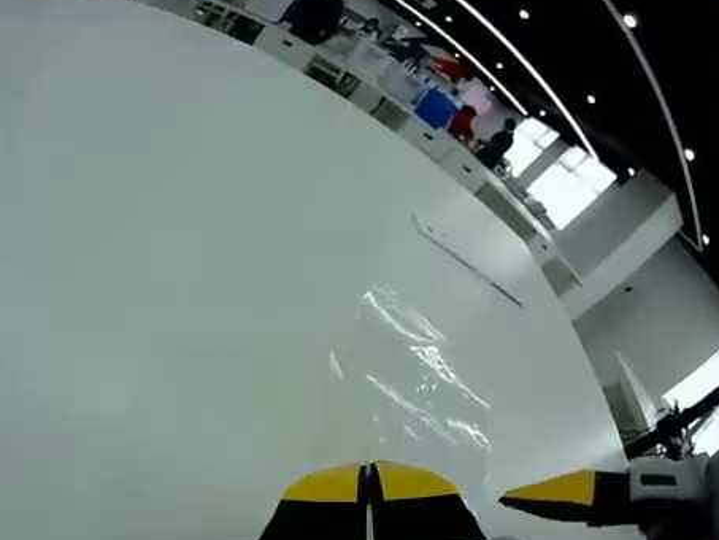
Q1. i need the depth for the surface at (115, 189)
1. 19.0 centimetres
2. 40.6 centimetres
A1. 1

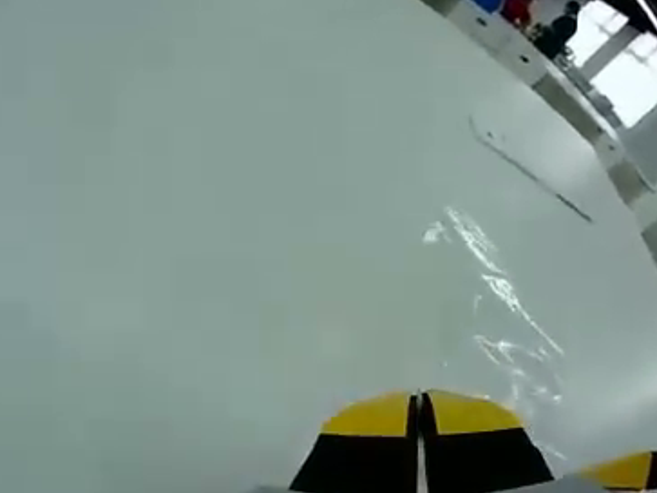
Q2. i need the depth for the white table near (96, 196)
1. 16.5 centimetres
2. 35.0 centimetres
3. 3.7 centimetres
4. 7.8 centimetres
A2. 1

